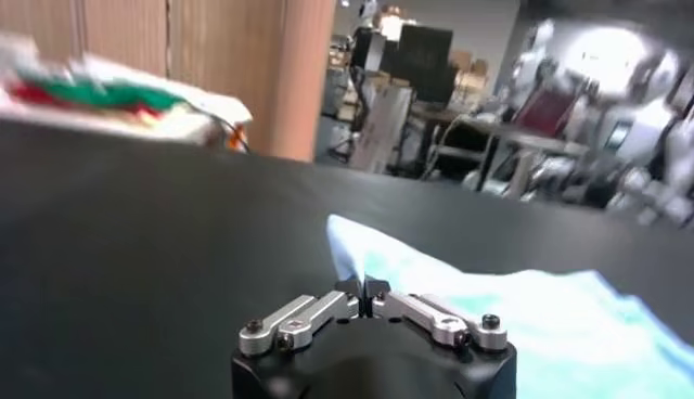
### What distance separates the spot at (281, 138) from the camera (feet)? Roughly is fine. Answer in JSON.
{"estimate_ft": 5}

### depth check: the spot at (435, 55) beyond the spot at (308, 65)? Answer in JSON.
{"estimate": true}

### Farther one, the spot at (428, 66) or the spot at (283, 105)? Answer in JSON.
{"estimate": "spot at (428, 66)"}

### How far away from the viewer does the spot at (267, 33) sit (feet)? Roughly is fine. Answer in JSON.
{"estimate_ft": 6}

### Can you tell how far the spot at (273, 24) is from the camera (feet)? Roughly is fine. Answer in JSON.
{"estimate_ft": 6}

